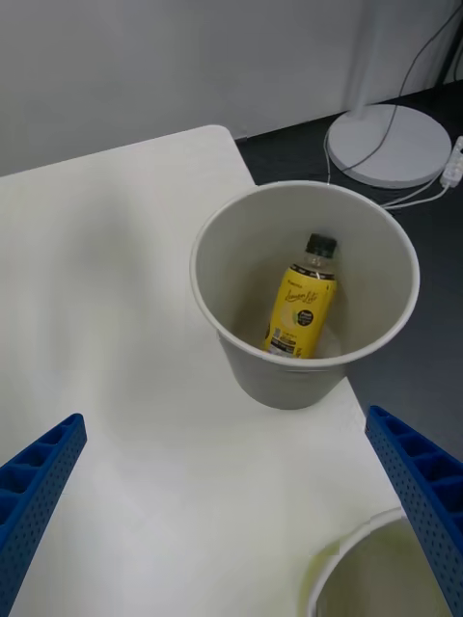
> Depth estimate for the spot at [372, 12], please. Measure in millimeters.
Maybe 1578 millimeters.
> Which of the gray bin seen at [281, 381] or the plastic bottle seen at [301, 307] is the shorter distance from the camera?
The gray bin is in front.
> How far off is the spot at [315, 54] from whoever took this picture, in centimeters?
Estimated at 165.7 centimeters.
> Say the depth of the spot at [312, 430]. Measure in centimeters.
Looks like 49.7 centimeters.
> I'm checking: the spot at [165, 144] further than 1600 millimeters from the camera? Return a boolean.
false
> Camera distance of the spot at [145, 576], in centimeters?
It's about 42.4 centimeters away.
